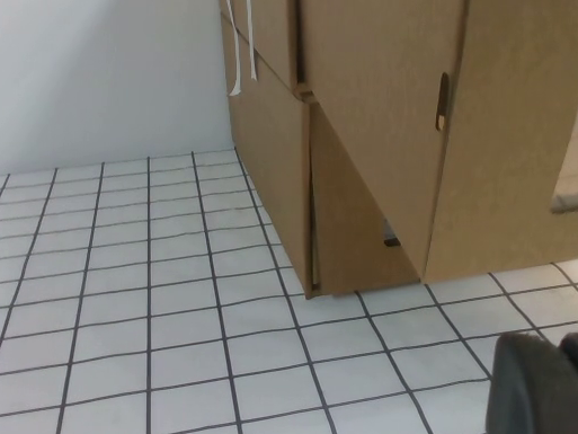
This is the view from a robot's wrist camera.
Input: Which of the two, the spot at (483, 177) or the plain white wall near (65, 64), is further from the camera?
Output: the plain white wall near (65, 64)
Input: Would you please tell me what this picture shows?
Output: A brown, cardboard-like structure stands on a white surface marked with a grid of black lines, with a plain pale wall behind and part of a dark object at the lower right edge.
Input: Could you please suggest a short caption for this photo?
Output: Brown cardboard structure on a white grid
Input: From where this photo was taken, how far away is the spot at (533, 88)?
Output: 22.6 centimeters
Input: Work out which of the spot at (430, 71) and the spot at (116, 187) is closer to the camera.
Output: the spot at (430, 71)
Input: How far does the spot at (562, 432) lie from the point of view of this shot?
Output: 7.8 centimeters
